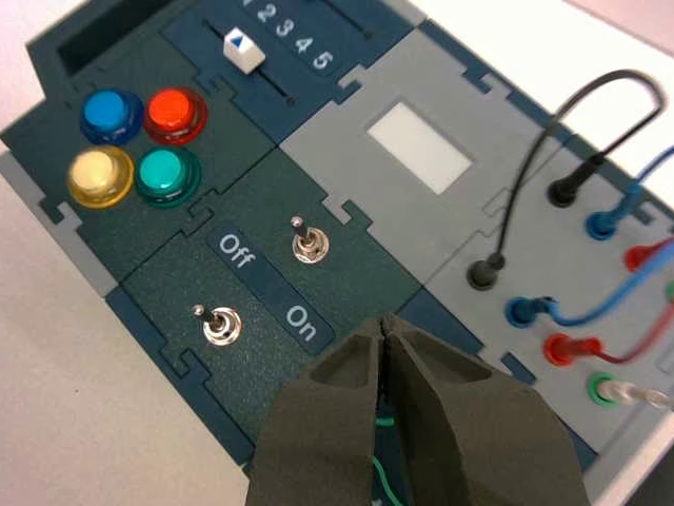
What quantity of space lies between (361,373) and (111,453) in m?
0.251

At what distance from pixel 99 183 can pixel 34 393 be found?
0.530 feet

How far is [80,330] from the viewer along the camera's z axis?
296 millimetres

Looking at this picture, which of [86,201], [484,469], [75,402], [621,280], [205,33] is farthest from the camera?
[75,402]

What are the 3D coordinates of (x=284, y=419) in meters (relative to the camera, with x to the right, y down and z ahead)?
(-0.009, 0.028, 0.075)

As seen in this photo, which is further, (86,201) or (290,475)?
(86,201)

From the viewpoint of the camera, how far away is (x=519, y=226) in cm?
20.4

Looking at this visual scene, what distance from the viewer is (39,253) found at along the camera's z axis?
1.021 feet

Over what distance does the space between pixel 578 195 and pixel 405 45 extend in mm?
116

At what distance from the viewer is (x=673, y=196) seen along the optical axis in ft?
0.939

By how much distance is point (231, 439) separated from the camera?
0.191m

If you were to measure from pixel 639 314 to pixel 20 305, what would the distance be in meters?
0.361

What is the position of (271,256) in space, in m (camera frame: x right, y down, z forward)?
(-0.030, 0.002, 0.209)

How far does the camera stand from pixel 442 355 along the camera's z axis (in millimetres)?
102

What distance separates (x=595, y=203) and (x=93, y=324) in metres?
0.302

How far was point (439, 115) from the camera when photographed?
221 millimetres

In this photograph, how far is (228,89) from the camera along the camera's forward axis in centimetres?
23.4

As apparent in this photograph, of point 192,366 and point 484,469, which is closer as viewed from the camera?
point 484,469

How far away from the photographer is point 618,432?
0.586 feet

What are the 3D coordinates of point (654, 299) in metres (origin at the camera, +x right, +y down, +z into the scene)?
(0.140, 0.021, 0.191)

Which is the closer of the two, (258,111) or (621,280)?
(621,280)

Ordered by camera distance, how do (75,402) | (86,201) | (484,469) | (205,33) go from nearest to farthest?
(484,469), (86,201), (205,33), (75,402)

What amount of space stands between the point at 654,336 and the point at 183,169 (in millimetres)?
221
